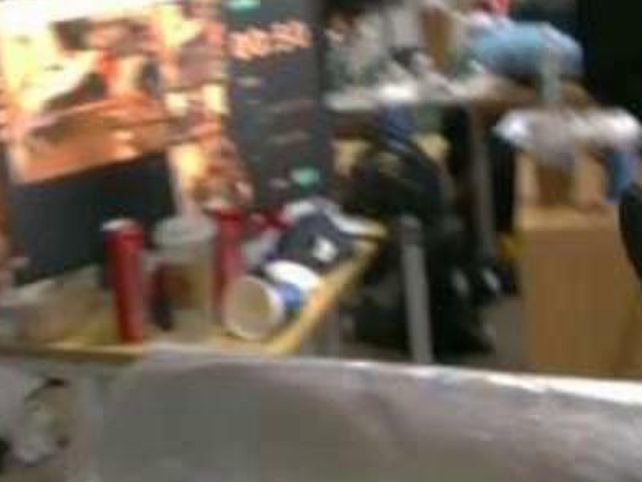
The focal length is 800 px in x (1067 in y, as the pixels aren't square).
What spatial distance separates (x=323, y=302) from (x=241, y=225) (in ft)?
0.54

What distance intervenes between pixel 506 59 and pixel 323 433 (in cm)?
227.2

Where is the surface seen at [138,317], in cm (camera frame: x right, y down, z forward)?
(-30.2, 9.4, 129.9)

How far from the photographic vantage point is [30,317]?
1.32 meters

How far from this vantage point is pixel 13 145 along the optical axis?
3.957 feet

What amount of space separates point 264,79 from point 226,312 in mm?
322

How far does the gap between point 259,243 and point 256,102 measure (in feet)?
0.62

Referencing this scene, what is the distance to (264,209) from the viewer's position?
143.2 cm

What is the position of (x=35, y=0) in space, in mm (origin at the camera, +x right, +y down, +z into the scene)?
(-461, -290, 1226)

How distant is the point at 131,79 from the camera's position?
4.266 feet

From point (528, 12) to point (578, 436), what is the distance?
2534 millimetres

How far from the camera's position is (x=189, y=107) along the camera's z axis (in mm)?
1349

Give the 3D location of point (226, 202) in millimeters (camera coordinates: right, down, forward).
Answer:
(-167, -51, 1392)

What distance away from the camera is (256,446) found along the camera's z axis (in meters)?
0.36

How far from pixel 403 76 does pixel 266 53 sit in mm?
1155

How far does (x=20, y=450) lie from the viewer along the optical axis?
2691 mm

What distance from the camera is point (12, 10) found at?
1209 mm

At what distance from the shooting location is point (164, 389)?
375mm
